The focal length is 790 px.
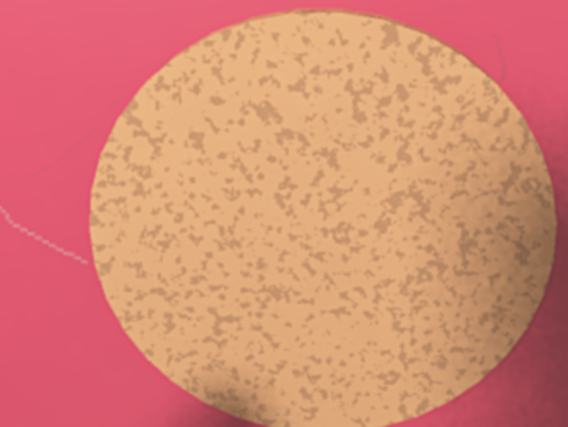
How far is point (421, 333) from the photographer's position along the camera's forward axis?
160mm

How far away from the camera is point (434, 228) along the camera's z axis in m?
0.150

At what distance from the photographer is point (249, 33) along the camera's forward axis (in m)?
0.137

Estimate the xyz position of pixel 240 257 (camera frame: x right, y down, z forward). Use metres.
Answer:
(-0.008, 0.008, 0.156)

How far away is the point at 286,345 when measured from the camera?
6.44 inches

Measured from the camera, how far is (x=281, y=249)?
154mm

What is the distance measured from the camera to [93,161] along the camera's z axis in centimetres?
15.4

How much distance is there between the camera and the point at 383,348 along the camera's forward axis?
0.532 ft

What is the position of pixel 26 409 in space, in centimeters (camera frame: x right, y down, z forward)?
(-5.6, 4.2, 18.0)

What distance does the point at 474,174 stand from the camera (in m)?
0.145

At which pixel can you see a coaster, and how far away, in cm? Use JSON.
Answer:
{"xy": [323, 221], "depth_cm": 15.1}
